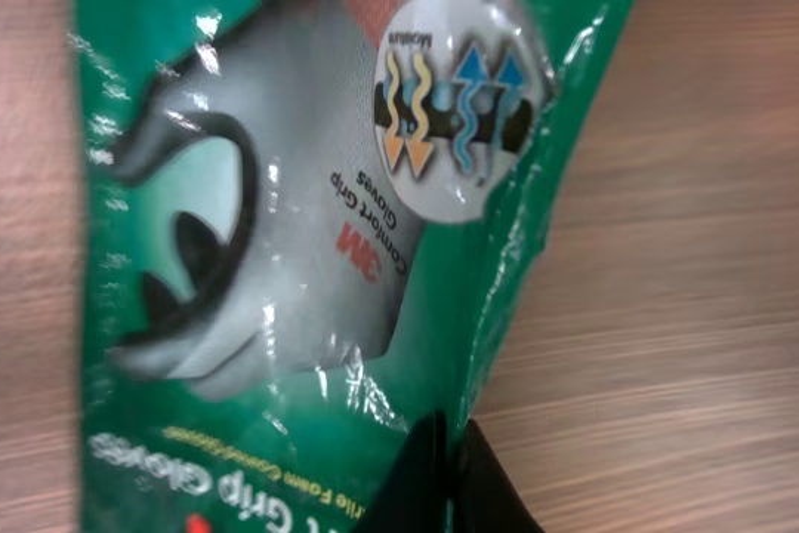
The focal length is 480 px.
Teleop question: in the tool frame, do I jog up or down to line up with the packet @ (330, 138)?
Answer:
Up
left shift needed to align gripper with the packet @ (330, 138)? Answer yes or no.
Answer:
Yes
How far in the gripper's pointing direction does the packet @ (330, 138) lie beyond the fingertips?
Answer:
About 2.9 inches
